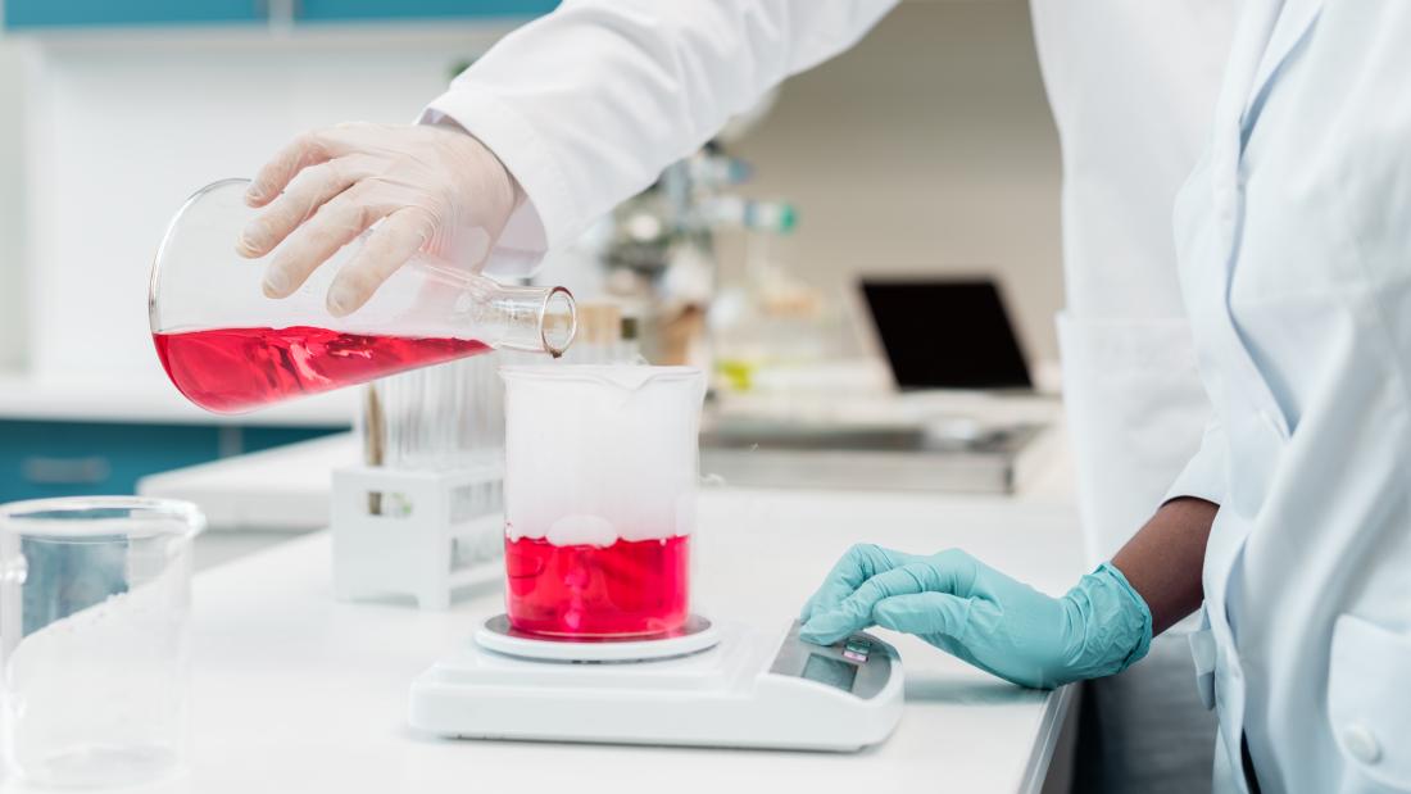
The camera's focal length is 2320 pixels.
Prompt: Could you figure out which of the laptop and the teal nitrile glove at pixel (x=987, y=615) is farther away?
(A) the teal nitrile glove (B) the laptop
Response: B

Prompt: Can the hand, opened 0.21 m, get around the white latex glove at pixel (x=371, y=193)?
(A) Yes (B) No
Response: A

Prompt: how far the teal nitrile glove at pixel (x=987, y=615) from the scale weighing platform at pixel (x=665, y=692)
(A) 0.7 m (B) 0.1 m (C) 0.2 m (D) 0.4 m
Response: C

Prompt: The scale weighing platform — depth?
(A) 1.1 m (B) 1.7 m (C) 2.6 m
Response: A

